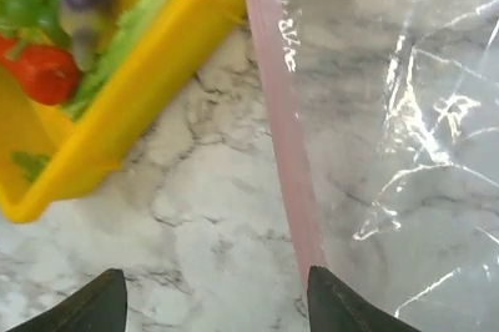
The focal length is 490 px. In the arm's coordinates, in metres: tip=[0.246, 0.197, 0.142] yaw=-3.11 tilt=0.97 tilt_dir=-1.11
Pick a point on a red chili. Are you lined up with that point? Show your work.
Red chili: at (45, 69)
Going straight down, the gripper lands at: (352, 245)
Gap right in the image ≈ -0.176 m
Gap up in the image ≈ 0.108 m
Image right, in the arm's axes = (cos(yaw), sin(yaw)) = (cos(-3.11), sin(-3.11)) = (-1.000, -0.032)
Image up, in the arm's axes = (-sin(yaw), cos(yaw)) = (0.032, -1.000)
Move = gap right · image right + gap up · image up = -0.176 · (-1.000, -0.032) + 0.108 · (0.032, -1.000) = (0.179, -0.102) m
Goal = tip + move = (0.246, 0.197) + (0.179, -0.102) = (0.425, 0.095) m
Length of the move = √(0.179² + (-0.102)²) = 0.206 m
Lined up (within 0.02 m)? 0.206 ≥ 0.02, so no
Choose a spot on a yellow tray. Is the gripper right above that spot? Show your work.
Yellow tray: at (0, 124)
Going straight down, the gripper lands at: (352, 245)
Gap right in the image ≈ -0.242 m
Gap up in the image ≈ 0.082 m
Image right, in the arm's axes = (cos(yaw), sin(yaw)) = (cos(-3.11), sin(-3.11)) = (-1.000, -0.032)
Image up, in the arm's axes = (-sin(yaw), cos(yaw)) = (0.032, -1.000)
Move = gap right · image right + gap up · image up = -0.242 · (-1.000, -0.032) + 0.082 · (0.032, -1.000) = (0.245, -0.074) m
Goal = tip + move = (0.246, 0.197) + (0.245, -0.074) = (0.491, 0.123) m
Length of the move = √(0.245² + (-0.074)²) = 0.256 m
Lined up (within 0.02 m)? 0.256 ≥ 0.02, so no
